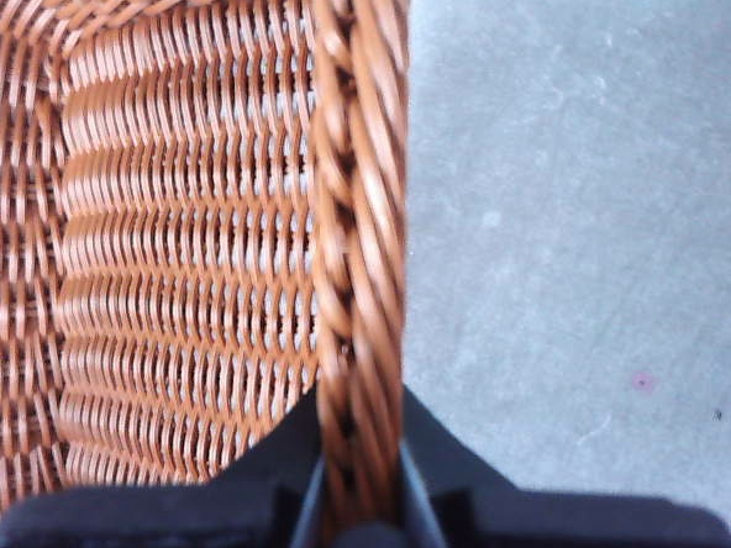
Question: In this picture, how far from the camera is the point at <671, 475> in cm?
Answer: The point at <671, 475> sits about 28.7 centimetres away.

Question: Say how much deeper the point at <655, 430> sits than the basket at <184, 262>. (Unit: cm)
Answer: The point at <655, 430> is 10.0 centimetres farther back.

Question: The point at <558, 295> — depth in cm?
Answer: Somewhere near 32.4 centimetres.

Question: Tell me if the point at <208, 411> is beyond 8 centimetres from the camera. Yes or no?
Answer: Yes

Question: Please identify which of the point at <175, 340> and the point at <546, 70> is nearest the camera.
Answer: The point at <175, 340>, by the look of it.

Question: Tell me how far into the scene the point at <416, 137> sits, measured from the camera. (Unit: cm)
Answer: The depth is 37.8 centimetres.

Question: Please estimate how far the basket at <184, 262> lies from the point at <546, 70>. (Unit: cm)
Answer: Roughly 26.8 centimetres in a straight line.

